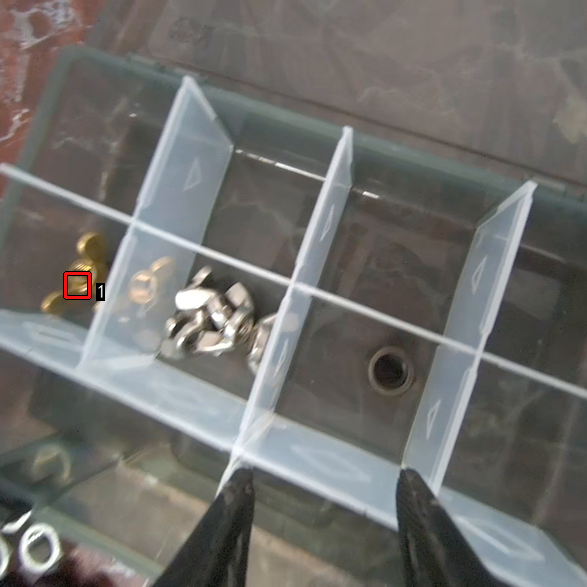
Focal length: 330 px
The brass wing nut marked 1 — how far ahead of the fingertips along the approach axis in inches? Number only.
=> 4.4
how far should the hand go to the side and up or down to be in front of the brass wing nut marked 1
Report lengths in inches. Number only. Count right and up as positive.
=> (-5.4, 0.3)
